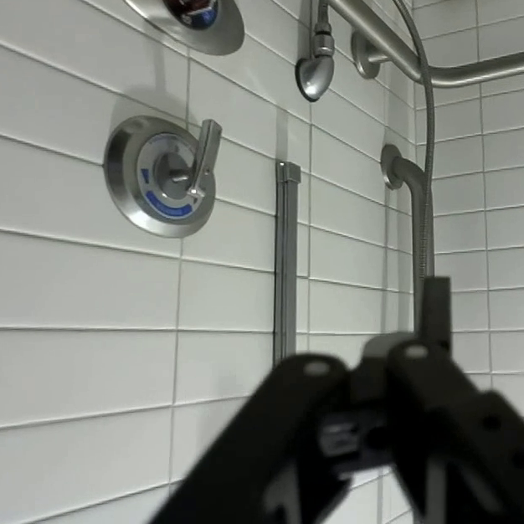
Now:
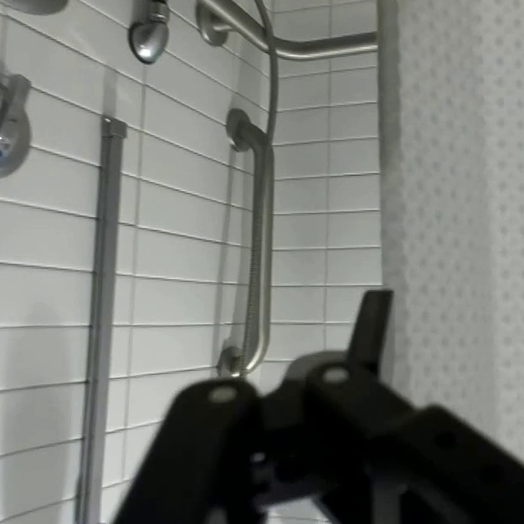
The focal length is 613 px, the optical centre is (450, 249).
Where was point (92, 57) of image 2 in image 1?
[265, 97]
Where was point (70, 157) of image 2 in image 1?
[248, 207]
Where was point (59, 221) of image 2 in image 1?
[241, 277]
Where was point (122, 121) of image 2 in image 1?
[296, 165]
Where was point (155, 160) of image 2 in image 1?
[322, 204]
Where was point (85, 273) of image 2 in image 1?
[267, 333]
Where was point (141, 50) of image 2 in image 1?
[307, 87]
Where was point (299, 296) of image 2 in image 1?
[462, 343]
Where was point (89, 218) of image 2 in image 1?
[267, 272]
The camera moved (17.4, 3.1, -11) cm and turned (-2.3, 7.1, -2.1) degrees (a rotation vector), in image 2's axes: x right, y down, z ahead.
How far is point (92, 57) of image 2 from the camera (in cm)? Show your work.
Same point in image 1: (265, 97)
Lens distortion: small
With the camera's turn undone = (265, 97) rotated by (2.3, -7.1, 2.1) degrees = (182, 54)
Shift in x = 182 - 92 = 90 px
Pixels from centre = 182 - 450 = -268 px
Depth = (focal length · move right - pixels from centre · move ahead) / shift = (613 · 17.4 - (-268) · (-11)) / 90 = (10666.2 - 2948) / 90 = 7718.2 / 90 = 85.8 cm
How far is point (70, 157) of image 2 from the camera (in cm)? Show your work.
Same point in image 1: (248, 207)
Lens distortion: small
With the camera's turn undone = (248, 207) rotated by (2.3, -7.1, 2.1) degrees = (161, 170)
Shift in x = 161 - 70 = 91 px
Pixels from centre = 161 - 450 = -289 px
Depth = (focal length · move right - pixels from centre · move ahead) / shift = (613 · 17.4 - (-289) · (-11)) / 91 = (10666.2 - 3179) / 91 = 7487.2 / 91 = 82.3 cm
